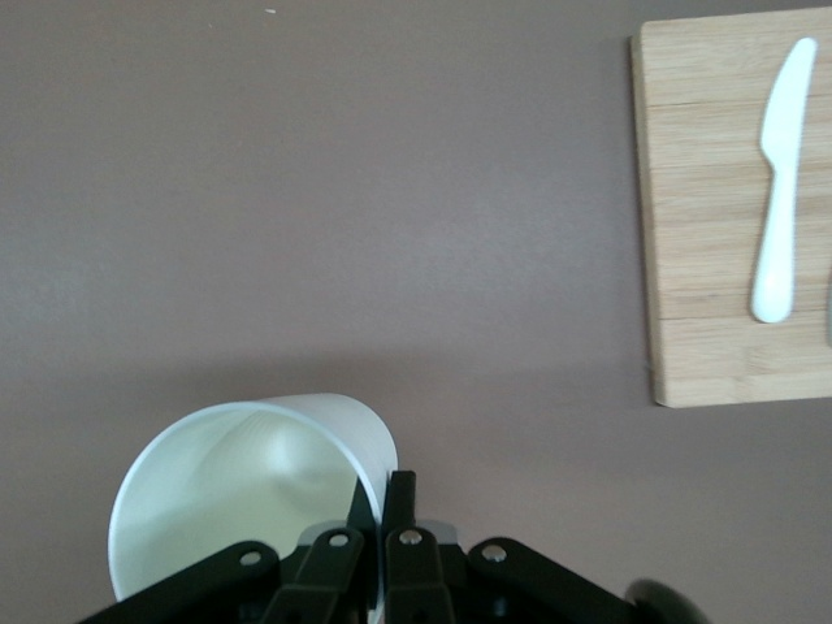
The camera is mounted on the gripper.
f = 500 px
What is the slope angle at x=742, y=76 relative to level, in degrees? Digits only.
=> 1
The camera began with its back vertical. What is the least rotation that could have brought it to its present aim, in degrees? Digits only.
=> 89
